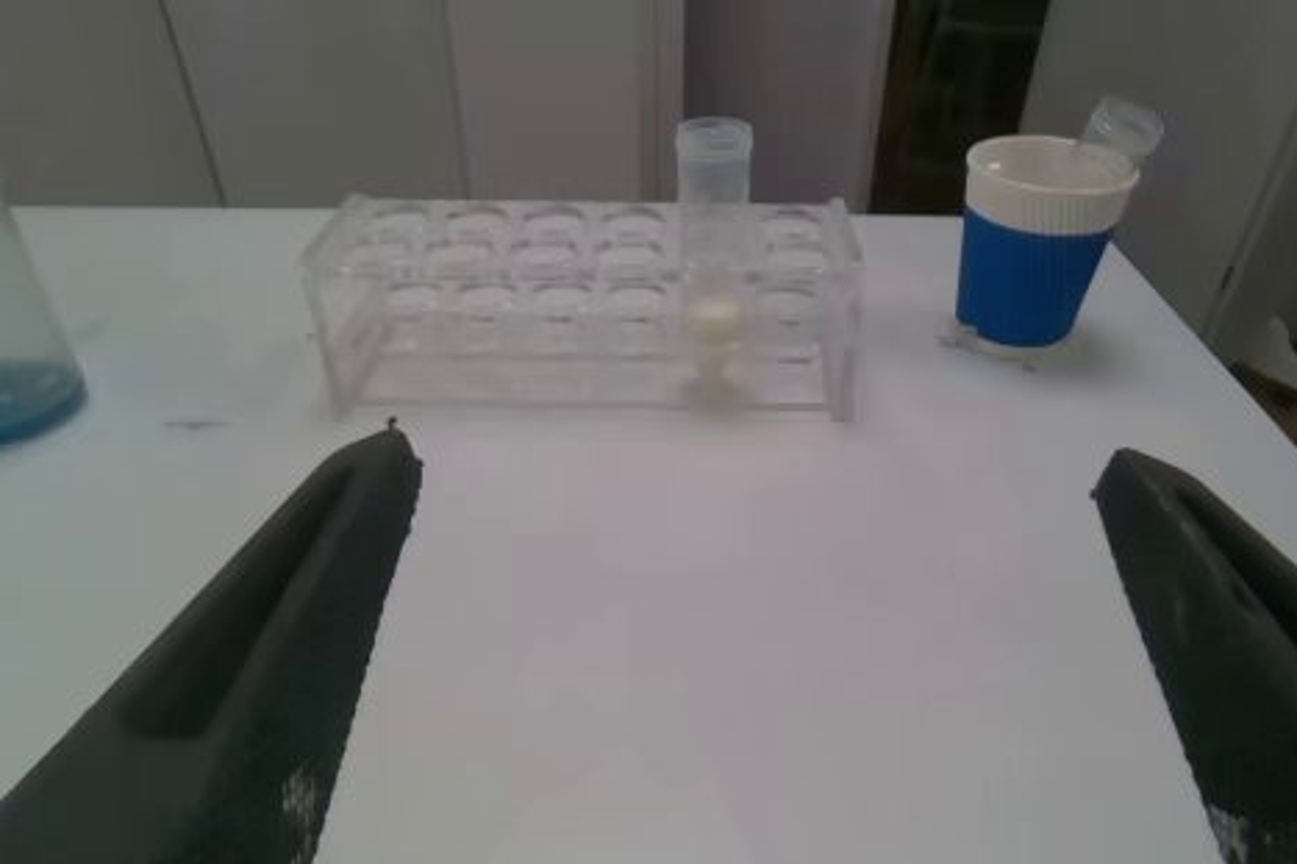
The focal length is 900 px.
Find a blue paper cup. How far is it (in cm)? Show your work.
Location: (1017, 218)
Opposite edges: (1039, 348), (1054, 137)
Apparent span = sqrt((1054 - 1039)^2 + (348 - 137)^2) = 212 px
Physical span ≈ 10.3 cm
Depth = focal length * physical span / apparent span = 900 * 10.3 / 212 = 43.7 cm
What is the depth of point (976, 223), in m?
0.43
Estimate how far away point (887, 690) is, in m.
0.29
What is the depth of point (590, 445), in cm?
39.6
